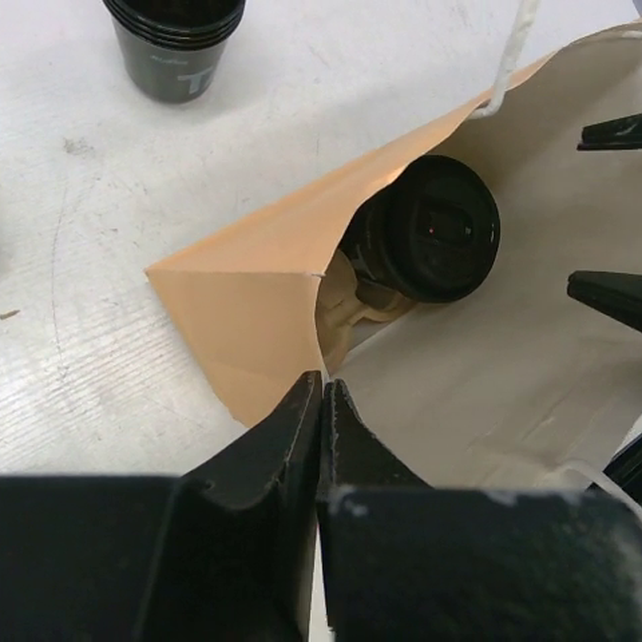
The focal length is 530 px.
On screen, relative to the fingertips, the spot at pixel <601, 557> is lower.
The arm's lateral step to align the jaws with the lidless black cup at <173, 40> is 10 cm left.
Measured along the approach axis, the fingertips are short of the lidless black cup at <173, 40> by 25 cm.
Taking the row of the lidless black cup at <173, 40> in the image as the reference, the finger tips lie below it.
